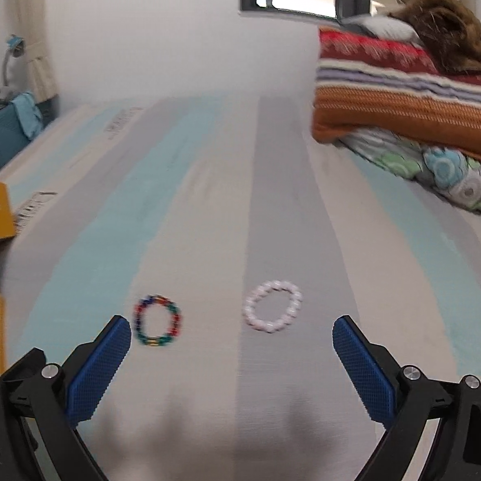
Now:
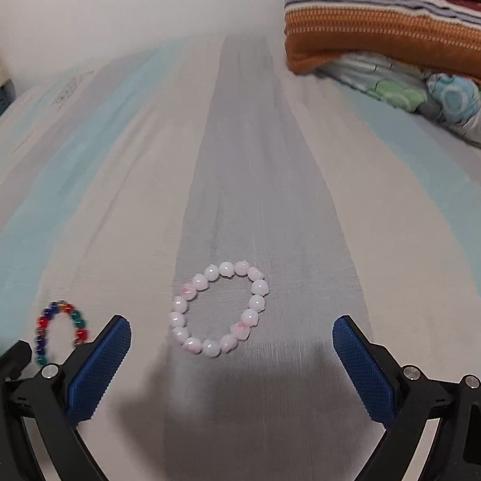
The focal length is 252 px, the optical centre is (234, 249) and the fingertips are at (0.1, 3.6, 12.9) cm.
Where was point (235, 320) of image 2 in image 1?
[283, 312]
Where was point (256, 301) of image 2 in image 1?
[295, 303]
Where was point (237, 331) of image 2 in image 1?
[285, 318]
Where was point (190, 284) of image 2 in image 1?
[255, 291]
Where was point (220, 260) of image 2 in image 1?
[272, 278]
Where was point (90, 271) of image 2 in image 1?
[179, 277]
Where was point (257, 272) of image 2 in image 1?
[295, 287]
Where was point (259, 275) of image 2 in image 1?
[297, 289]
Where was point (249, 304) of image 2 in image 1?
[291, 305]
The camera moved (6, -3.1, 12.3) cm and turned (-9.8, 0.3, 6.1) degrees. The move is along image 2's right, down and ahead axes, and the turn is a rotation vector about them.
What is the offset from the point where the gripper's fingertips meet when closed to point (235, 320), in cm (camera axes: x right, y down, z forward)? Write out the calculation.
In image 1: (283, 312)
Lens distortion: small
Corrected for the turn = (283, 312) rotated by (9.8, -0.3, -6.1) degrees = (284, 262)
Parallax in y = 262 − 320 = -58 px
Pixels from centre = 262 − 249 = 13 px
Depth = (focal length × move down − pixels from centre × move ahead) / parallax = (252 × (-3.1) − 13 × 12.3) / (-58) = (-781.2 − 159.9) / (-58) = -941.1 / (-58) = 16.2 cm
Right of the camera = (x − centre x) × depth / focal length = (235 − 234) × 16.2 / 252 = 0.1 cm
Down from the camera = (y − centre y) × depth / focal length = (320 − 249) × 16.2 / 252 = 4.6 cm
Offset = (right, down, depth) − fingertips = (0.1, 4.6, 16.2) − (0.1, 3.6, 12.9) = (0.0, 1.0, 3.3) cm
Between the fingers? no
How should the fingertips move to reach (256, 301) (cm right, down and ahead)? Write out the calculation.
In image 1: (295, 303)
Lens distortion: small
Corrected for the turn = (295, 303) rotated by (9.8, -0.3, -6.1) degrees = (295, 253)
Parallax in y = 253 − 301 = -48 px
Pixels from centre = 253 − 249 = 4 px
Depth = (focal length × move down − pixels from centre × move ahead) / parallax = (252 × (-3.1) − 4 × 12.3) / (-48) = (-781.2 − 49.2) / (-48) = -830.4 / (-48) = 17.3 cm
Right of the camera = (x − centre x) × depth / focal length = (256 − 234) × 17.3 / 252 = 1.5 cm
Down from the camera = (y − centre y) × depth / focal length = (301 − 249) × 17.3 / 252 = 3.6 cm
Offset = (right, down, depth) − fingertips = (1.5, 3.6, 17.3) − (0.1, 3.6, 12.9) = (1.4, 0.0, 4.4) cm
Between the fingers? no
